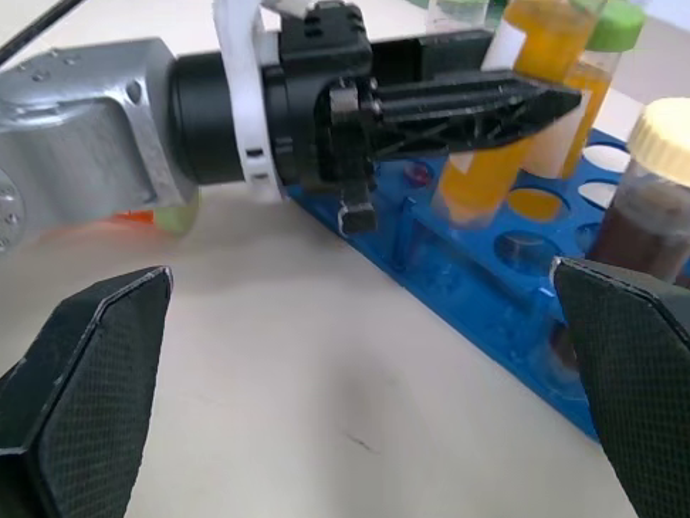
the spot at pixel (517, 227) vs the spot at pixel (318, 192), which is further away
the spot at pixel (517, 227)
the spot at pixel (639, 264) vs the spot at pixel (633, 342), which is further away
the spot at pixel (639, 264)
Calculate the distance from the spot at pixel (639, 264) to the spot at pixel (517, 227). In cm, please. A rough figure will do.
5 cm
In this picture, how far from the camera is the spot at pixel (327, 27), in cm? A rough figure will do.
19 cm
